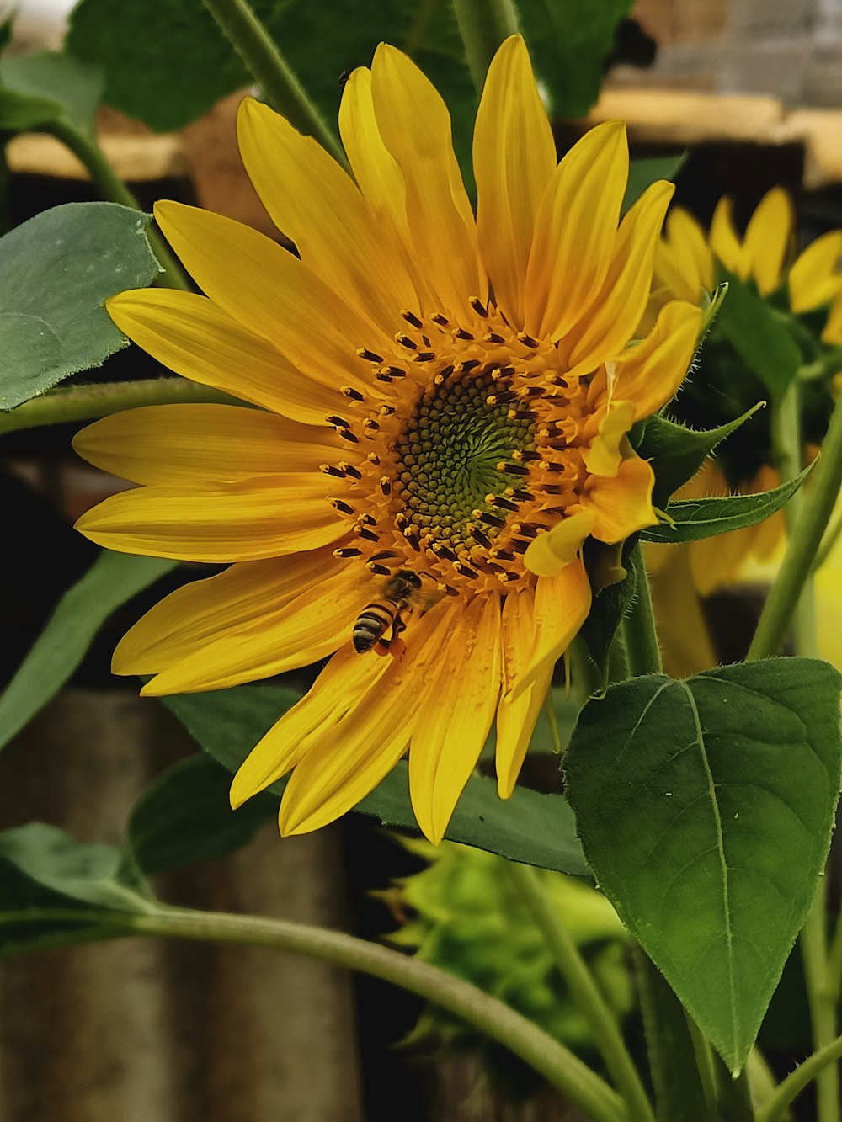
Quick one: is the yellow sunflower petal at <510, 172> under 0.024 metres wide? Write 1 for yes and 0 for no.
1
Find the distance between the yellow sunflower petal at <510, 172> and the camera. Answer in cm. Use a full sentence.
In this image, the depth of the yellow sunflower petal at <510, 172> is roughly 22.6 centimetres.
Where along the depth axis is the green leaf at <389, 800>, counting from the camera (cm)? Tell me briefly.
The green leaf at <389, 800> sits 25.1 centimetres from the camera.
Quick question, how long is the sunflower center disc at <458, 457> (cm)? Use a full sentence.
Taking its longest dimension, the sunflower center disc at <458, 457> measures about 2.7 centimetres.
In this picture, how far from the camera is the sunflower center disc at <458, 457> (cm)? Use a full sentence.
From where the picture was taken, the sunflower center disc at <458, 457> is about 25.8 centimetres away.
